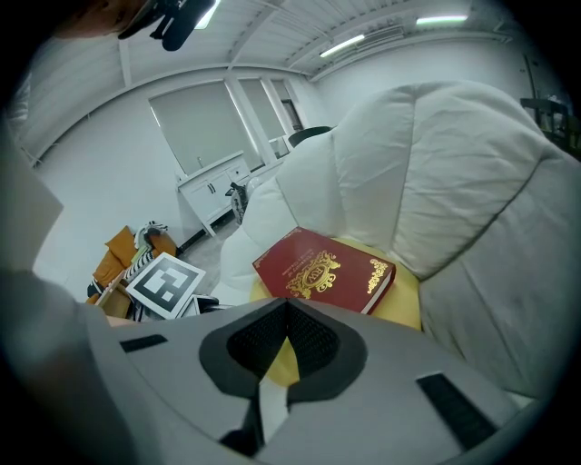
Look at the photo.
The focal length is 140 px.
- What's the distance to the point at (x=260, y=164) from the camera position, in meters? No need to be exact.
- 2.69 m
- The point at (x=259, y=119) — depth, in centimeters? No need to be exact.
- 249 cm
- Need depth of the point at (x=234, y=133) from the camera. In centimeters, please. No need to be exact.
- 221 cm
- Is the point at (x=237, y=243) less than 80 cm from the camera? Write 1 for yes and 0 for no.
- 1
